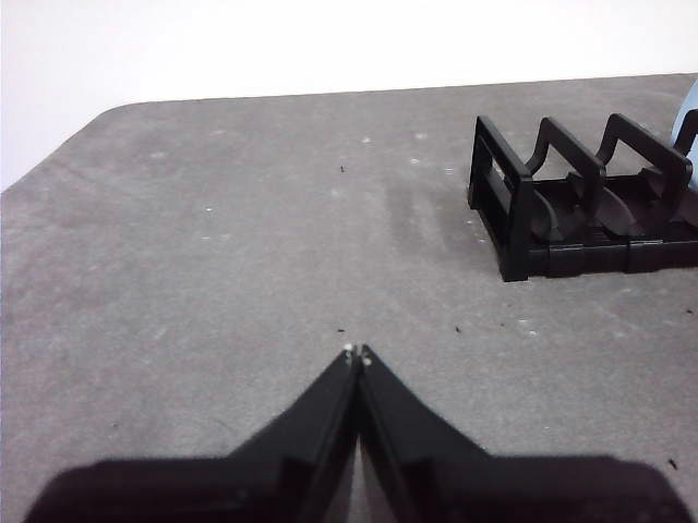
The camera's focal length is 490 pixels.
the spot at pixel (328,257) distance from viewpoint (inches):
14.9
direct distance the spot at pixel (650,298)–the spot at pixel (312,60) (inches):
21.8
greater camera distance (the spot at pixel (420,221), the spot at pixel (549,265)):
spot at pixel (420,221)
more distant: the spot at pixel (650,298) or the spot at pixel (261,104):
spot at pixel (261,104)
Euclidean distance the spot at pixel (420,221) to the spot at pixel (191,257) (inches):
7.4
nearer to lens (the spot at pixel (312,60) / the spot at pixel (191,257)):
spot at pixel (191,257)
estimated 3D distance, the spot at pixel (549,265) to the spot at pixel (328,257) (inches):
6.2
